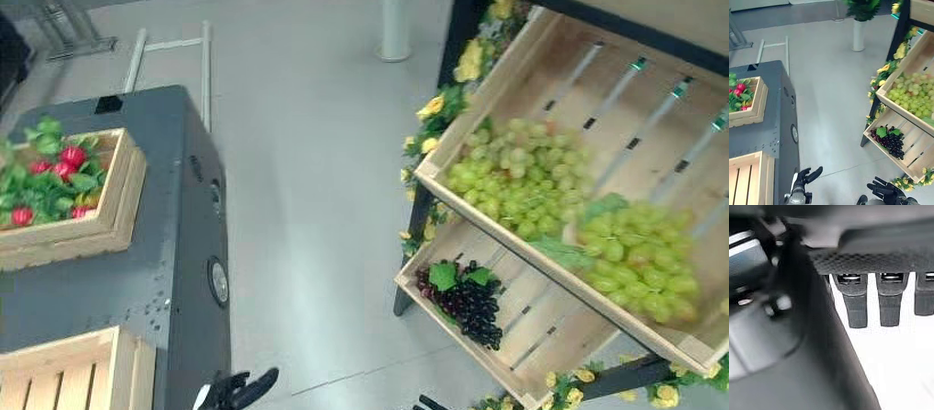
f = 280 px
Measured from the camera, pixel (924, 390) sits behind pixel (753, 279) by 589 mm.
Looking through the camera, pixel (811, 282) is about 68 mm away.
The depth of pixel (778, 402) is 62 mm.
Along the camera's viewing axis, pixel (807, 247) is 76 mm out.
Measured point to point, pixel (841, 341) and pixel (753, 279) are 26 mm apart.
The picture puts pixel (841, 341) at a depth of 71 mm.
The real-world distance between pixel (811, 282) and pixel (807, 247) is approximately 12 mm.
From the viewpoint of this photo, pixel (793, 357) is 61 mm away.
